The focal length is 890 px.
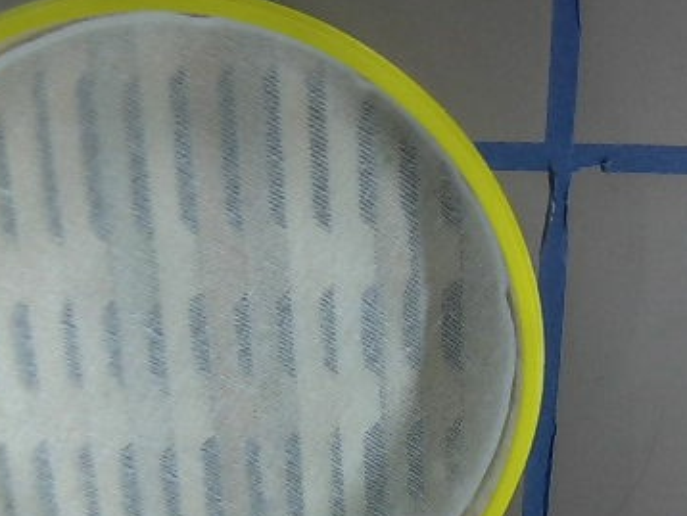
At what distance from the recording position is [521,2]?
29.5 centimetres

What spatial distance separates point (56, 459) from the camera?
1.011ft

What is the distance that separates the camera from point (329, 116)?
281 millimetres

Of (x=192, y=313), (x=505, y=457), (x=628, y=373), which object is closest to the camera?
(x=505, y=457)

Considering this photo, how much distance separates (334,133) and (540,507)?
0.166 m

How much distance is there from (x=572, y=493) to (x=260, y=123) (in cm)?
18.3

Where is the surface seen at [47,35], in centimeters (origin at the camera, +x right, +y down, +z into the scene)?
(-8.3, -6.2, 25.9)

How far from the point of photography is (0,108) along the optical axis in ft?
0.925

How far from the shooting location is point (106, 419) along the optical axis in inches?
11.99

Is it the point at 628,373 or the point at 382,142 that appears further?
the point at 628,373

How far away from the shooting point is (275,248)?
291 millimetres

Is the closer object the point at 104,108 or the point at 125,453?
the point at 104,108

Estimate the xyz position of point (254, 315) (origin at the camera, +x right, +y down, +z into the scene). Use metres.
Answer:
(-0.029, 0.019, 0.296)

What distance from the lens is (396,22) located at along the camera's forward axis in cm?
29.7

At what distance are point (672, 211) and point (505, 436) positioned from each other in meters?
0.104

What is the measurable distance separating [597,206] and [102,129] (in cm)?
16.8

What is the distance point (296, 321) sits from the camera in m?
0.296

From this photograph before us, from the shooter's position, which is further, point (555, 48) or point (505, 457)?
point (555, 48)

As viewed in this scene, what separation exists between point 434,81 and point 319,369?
105mm

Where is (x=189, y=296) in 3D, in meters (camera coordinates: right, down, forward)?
(-0.050, 0.013, 0.295)

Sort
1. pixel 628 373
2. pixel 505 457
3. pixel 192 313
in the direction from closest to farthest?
pixel 505 457
pixel 192 313
pixel 628 373

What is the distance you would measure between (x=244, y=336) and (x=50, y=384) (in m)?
0.067

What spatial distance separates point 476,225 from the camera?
0.908ft
